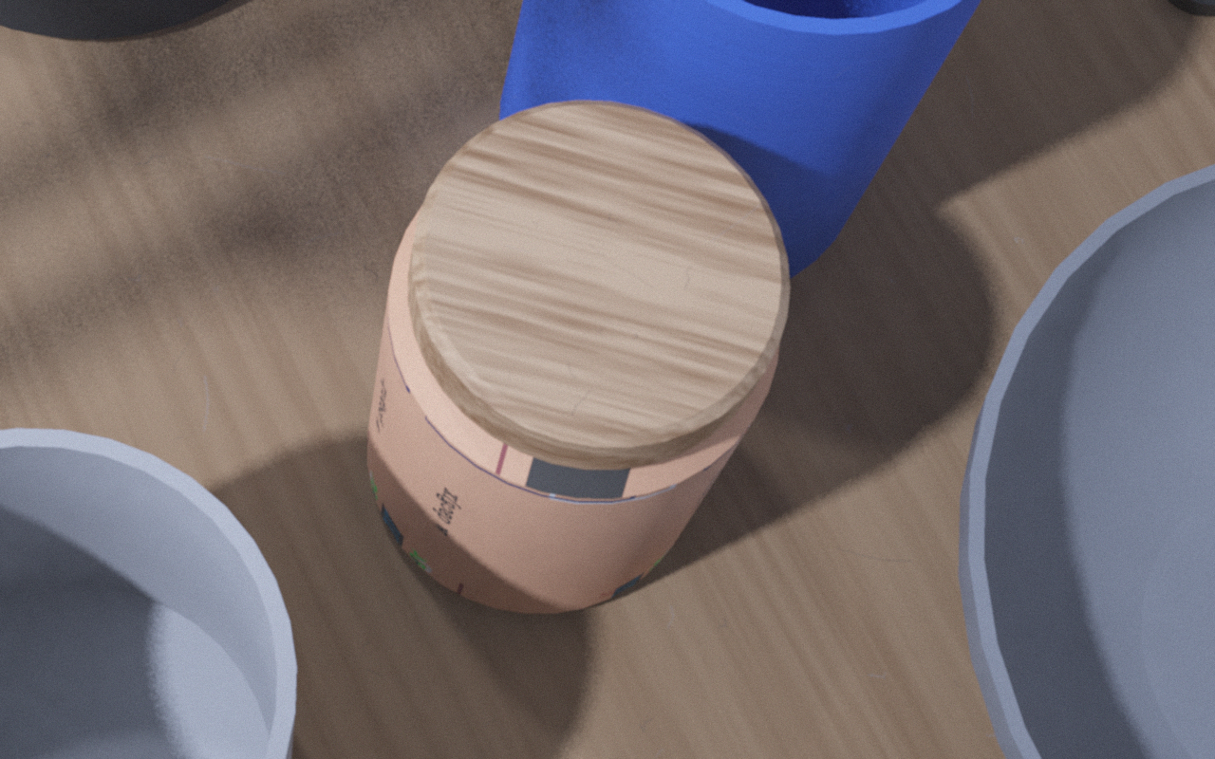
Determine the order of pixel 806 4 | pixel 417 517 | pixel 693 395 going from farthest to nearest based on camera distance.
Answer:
pixel 806 4 > pixel 417 517 > pixel 693 395

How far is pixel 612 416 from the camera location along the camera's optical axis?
324 mm

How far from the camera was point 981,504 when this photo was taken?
375mm

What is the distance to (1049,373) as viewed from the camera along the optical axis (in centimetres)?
41.8

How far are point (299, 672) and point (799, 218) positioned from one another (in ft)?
0.450

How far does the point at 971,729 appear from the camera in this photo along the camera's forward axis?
0.418 meters

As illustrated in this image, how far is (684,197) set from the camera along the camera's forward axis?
341 mm

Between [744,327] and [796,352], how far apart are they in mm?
113

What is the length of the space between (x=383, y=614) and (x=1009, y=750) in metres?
0.127

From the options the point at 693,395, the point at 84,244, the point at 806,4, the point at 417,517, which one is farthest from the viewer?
the point at 806,4

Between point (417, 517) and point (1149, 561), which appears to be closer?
point (417, 517)

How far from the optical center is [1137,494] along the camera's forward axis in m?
0.439

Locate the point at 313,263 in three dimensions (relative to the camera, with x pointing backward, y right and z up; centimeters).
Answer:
(-43.4, -6.3, 2.5)

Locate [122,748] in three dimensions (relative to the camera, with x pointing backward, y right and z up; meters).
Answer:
(-0.385, -0.093, -0.071)

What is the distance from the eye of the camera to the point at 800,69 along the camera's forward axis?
353 mm

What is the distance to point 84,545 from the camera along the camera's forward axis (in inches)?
14.58

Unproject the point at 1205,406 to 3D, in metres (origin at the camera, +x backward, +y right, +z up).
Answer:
(-0.446, 0.133, -0.006)

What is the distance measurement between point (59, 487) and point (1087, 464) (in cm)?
21.7

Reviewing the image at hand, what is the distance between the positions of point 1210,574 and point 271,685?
209mm

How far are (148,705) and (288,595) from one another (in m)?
0.035

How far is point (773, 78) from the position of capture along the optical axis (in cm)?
35.6

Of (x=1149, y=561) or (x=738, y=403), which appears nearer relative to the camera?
(x=738, y=403)
